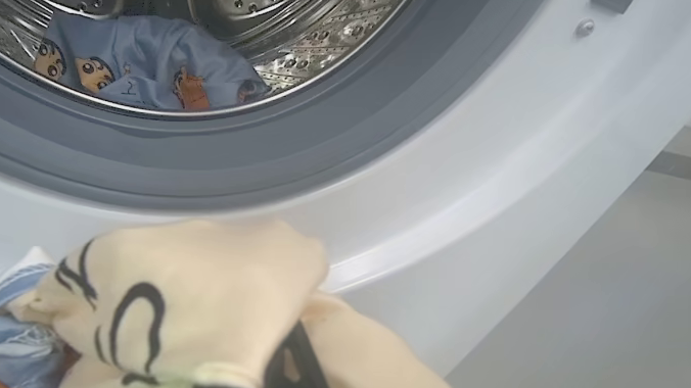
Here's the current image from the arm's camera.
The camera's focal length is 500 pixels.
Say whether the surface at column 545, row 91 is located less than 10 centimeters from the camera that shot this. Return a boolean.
False
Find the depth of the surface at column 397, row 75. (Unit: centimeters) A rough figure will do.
27 centimeters, roughly.
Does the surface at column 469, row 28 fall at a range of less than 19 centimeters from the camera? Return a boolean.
False
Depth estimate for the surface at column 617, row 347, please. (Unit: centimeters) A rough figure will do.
78 centimeters or so.
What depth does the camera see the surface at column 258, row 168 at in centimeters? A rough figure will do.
25 centimeters from the camera.
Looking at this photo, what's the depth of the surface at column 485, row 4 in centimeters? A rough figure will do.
Close to 24 centimeters.
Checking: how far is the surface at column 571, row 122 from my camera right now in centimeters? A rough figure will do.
Roughly 29 centimeters.
